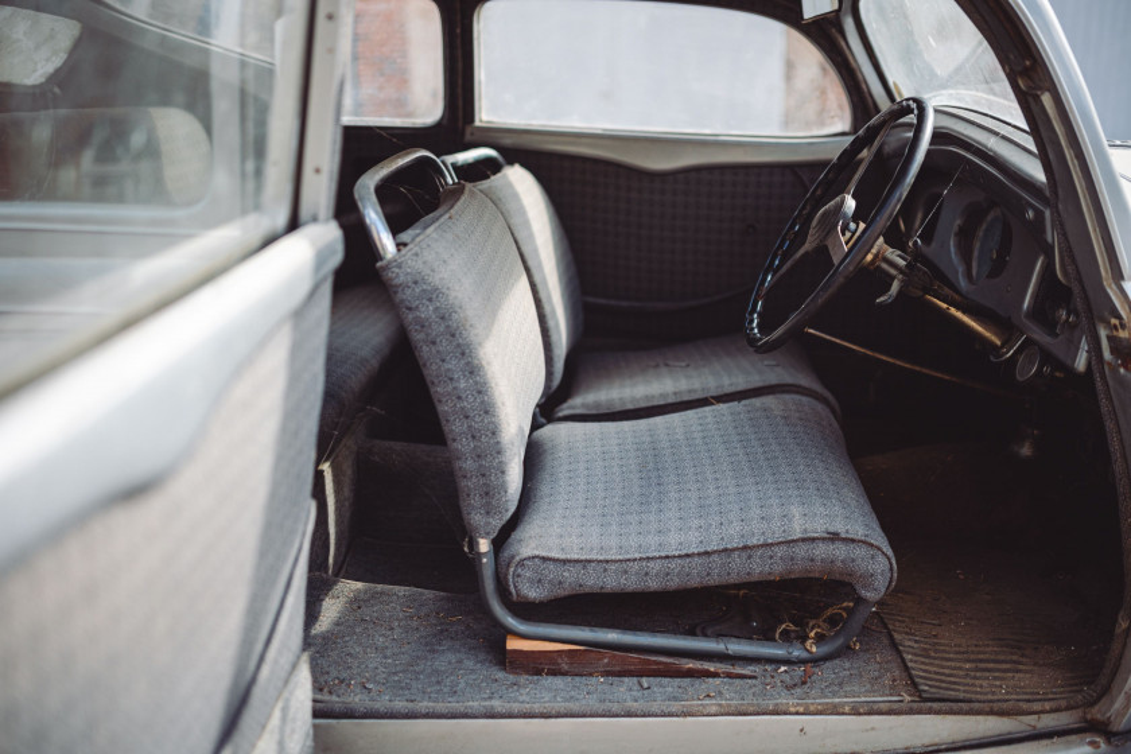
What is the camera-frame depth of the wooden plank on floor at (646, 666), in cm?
137.2
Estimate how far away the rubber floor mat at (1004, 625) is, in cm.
151.7
